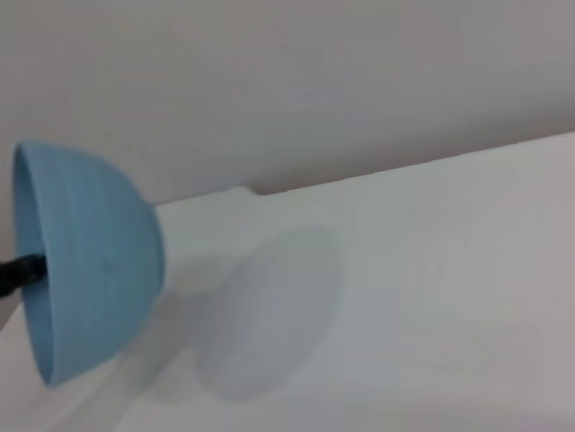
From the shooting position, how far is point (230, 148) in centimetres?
58.5

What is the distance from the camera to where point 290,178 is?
1.947 ft

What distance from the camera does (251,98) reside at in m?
0.511

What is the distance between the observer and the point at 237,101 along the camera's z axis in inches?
20.49

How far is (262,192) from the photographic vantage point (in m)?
0.626

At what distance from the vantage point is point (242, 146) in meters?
0.574

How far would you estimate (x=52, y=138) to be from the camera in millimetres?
648
